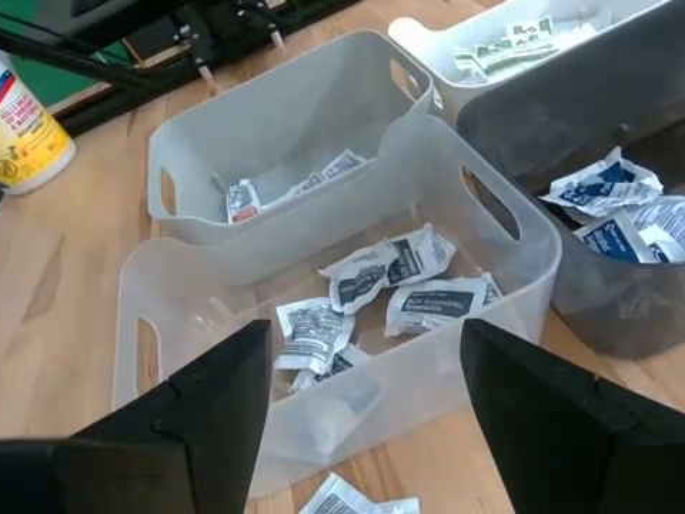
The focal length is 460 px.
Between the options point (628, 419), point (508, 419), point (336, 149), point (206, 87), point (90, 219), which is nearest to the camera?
point (628, 419)

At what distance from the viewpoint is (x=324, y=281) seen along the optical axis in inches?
11.60

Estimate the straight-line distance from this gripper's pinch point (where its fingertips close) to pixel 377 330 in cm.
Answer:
14.1

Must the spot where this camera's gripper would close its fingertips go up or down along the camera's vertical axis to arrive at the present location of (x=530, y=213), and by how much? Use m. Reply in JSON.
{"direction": "up", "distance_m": 0.035}

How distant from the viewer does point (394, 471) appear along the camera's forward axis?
206 millimetres

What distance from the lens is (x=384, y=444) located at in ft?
0.704

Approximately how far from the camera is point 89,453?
38 mm

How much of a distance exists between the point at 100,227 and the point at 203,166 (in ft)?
0.455

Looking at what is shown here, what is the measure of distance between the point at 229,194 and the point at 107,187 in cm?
18.5

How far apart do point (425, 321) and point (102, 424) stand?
18.4 cm

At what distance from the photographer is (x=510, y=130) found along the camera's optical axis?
26.6cm

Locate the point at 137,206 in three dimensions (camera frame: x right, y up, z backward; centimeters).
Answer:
(-20.1, 5.0, -44.9)

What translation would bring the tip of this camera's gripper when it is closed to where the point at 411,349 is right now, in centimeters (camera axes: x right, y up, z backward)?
(1.6, -1.3, -5.2)

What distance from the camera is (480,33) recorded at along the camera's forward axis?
0.372 meters

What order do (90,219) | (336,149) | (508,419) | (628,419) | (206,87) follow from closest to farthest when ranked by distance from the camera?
(628,419) < (508,419) < (336,149) < (90,219) < (206,87)

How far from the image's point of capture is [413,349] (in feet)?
0.530

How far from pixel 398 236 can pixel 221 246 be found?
0.109 meters

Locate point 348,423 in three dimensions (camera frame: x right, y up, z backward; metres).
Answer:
(0.003, -0.068, -0.187)

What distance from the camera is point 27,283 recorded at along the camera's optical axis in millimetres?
420

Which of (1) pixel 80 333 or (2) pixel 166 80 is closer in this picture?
(1) pixel 80 333

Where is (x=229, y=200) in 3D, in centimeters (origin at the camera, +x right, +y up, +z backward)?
(-9.8, 4.8, -39.7)

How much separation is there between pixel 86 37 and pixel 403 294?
0.873 meters

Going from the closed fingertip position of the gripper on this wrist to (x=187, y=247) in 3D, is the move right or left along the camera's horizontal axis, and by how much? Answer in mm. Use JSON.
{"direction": "left", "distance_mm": 99}

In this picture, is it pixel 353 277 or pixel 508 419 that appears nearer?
pixel 508 419

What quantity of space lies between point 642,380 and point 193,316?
243 millimetres

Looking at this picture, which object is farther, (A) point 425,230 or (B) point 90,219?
(B) point 90,219

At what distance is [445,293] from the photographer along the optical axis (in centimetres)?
24.2
